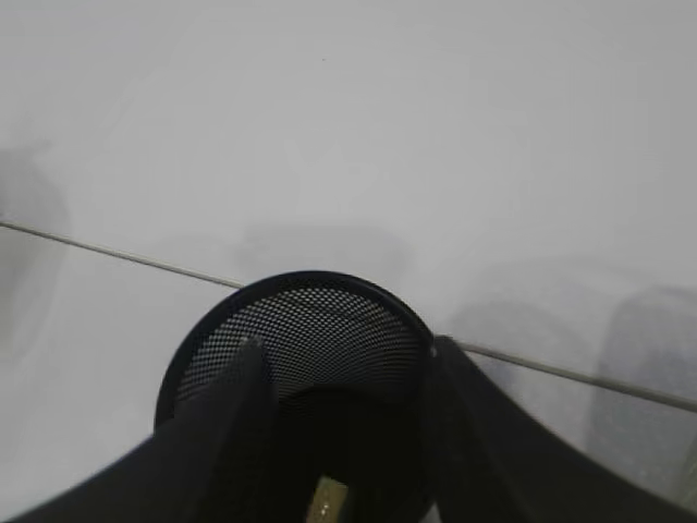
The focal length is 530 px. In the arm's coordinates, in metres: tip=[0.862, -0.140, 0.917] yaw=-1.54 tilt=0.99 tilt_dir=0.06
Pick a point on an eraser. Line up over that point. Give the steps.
Eraser: pixel (332, 501)
Going straight down, the gripper lands at: (354, 460)
Error right in the picture ≈ -0.009 m
Error up in the picture ≈ -0.018 m
Picture right, in the arm's axes = (cos(yaw), sin(yaw)) = (cos(-1.54), sin(-1.54)) = (0.031, -1.000)
Picture up, in the arm's axes = (-sin(yaw), cos(yaw)) = (1.000, 0.031)
Move = error right × picture right + error up × picture up = -0.009 × (0.031, -1.000) + (-0.018) × (1.000, 0.031) = (-0.018, 0.008) m
New position = tip + move = (0.862, -0.140) + (-0.018, 0.008) = (0.844, -0.132) m
Length of the move = √((-0.018)² + 0.008²) = 0.01970 m
Lined up before the move (within 0.02 m)? 0.01970 < 0.02, so yes
